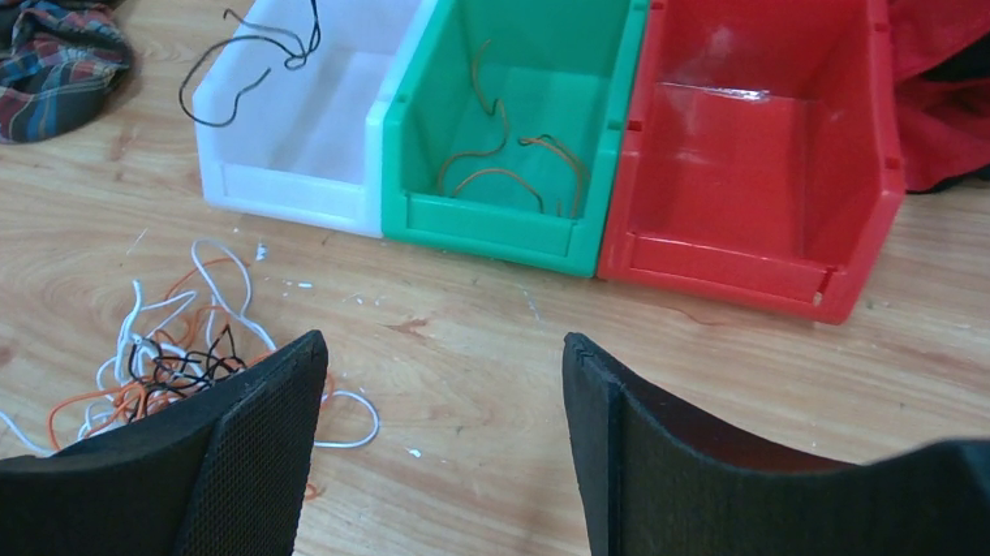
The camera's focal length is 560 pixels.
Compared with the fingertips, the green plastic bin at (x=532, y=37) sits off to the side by 5 centimeters to the right.
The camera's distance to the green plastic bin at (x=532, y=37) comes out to 38 centimeters.
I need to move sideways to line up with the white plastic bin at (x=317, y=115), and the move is 11 centimeters to the left.
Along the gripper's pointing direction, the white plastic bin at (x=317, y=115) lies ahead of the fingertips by 27 centimeters.
